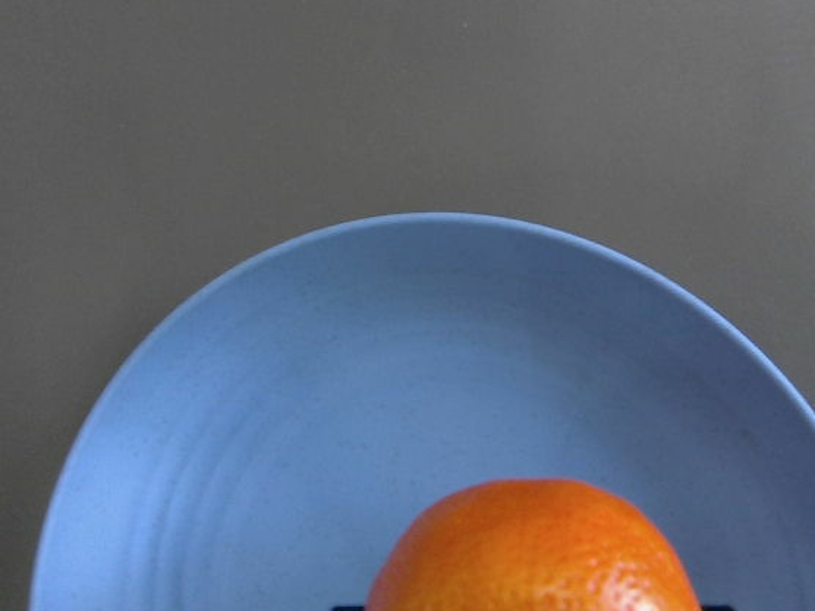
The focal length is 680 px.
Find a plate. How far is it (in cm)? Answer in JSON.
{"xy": [365, 377], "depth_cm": 20.4}
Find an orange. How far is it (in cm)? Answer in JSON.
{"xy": [537, 553], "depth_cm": 12.3}
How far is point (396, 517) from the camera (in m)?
0.200
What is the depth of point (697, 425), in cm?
18.6
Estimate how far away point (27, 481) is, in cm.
22.7
